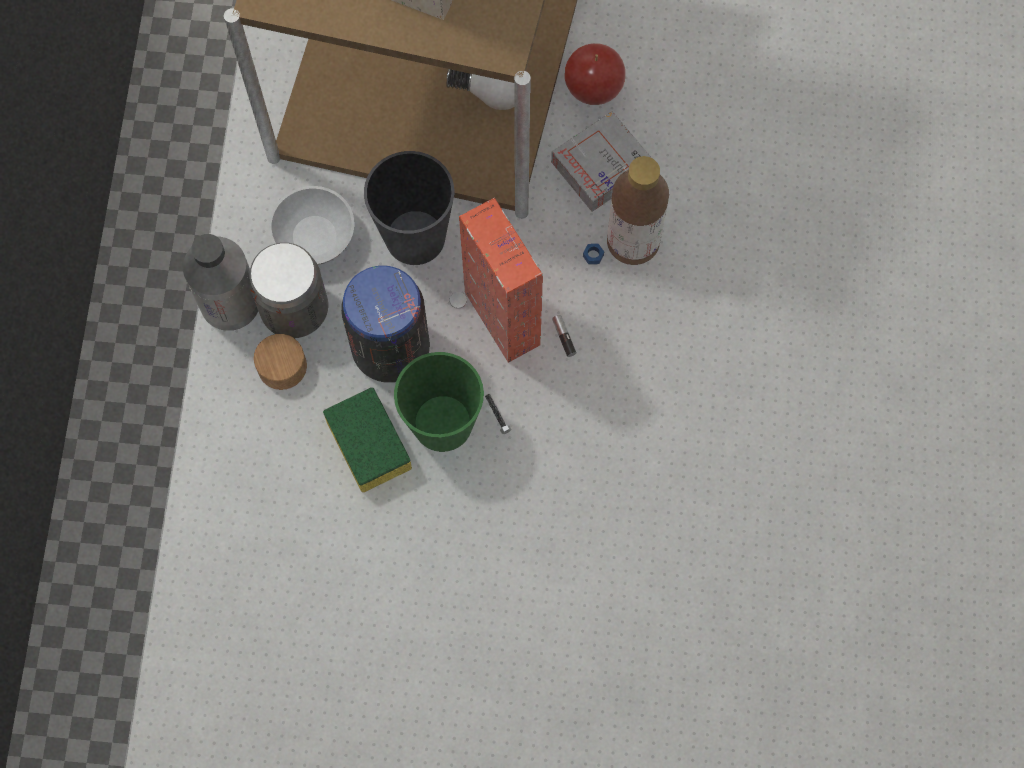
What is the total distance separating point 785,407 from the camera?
5.800 feet

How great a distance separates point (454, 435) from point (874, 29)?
2.198ft

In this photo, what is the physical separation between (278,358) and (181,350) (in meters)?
0.826

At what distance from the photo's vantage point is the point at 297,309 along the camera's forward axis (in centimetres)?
172.0

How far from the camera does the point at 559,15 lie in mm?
1899

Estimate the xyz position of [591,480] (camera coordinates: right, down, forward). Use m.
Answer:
(0.079, 0.096, 1.744)

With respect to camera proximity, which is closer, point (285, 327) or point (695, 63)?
point (285, 327)

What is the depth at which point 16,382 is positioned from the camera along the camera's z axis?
2.258 meters

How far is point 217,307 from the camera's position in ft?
5.689

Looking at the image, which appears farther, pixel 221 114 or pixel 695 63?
pixel 221 114

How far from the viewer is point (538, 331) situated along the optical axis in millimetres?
1747

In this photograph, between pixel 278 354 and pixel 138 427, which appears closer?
pixel 278 354

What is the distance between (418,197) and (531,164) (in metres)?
0.128

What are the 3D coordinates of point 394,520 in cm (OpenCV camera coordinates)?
(-11.6, 13.5, 173.1)

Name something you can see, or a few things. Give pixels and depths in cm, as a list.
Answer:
- battery (564, 335): 178.2 cm
- sponge (367, 439): 172.4 cm

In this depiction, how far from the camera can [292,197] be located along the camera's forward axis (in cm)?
181.5

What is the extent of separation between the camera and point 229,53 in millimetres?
2701

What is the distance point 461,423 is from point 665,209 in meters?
0.295
